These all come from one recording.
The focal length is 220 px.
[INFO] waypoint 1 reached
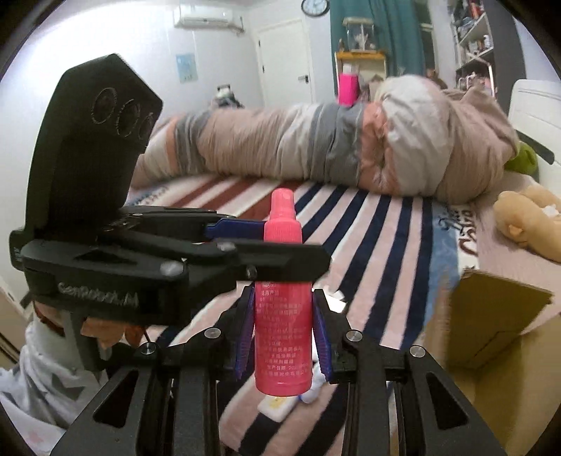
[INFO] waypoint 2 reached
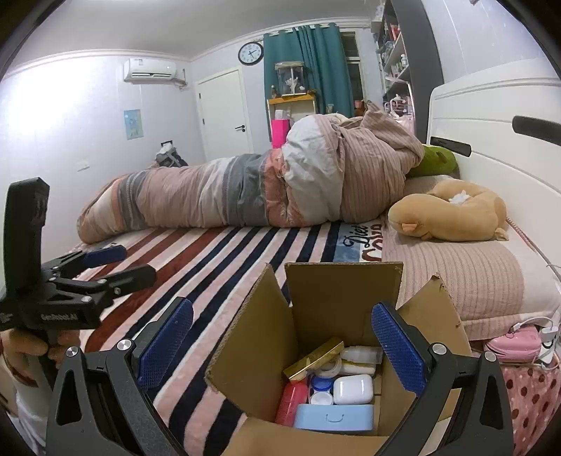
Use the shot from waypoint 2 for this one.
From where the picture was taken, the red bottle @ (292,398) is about 214 millimetres away.
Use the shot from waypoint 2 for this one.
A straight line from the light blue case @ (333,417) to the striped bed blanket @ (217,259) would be 525 millimetres long.
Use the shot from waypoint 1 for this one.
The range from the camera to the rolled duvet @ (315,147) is 565 millimetres.
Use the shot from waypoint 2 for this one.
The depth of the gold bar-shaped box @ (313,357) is 246 millimetres.
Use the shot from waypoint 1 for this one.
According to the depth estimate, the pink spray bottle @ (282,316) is 100 millimetres from the camera.
